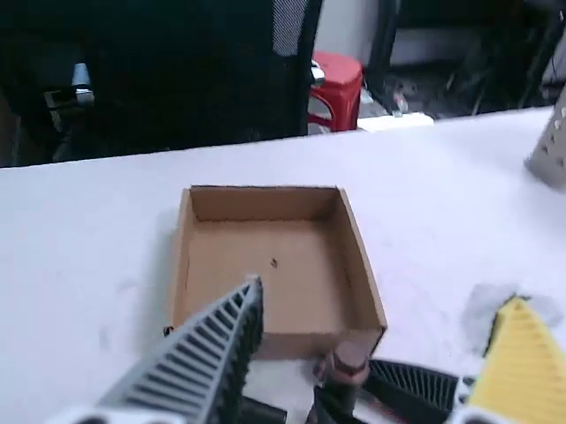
Find the distance between pixel x=40, y=292 and the camera. In inches, please. Digits only.
12.9

Please tell me the depth of pixel x=17, y=255 as seen from the camera. In inches, please. Digits only.
13.9

What depth does the camera see pixel x=431, y=208 at in inches? Digits only.
17.4

Give the depth of pixel x=213, y=350 relative to the camera. In inches, please. Digits only.
3.7

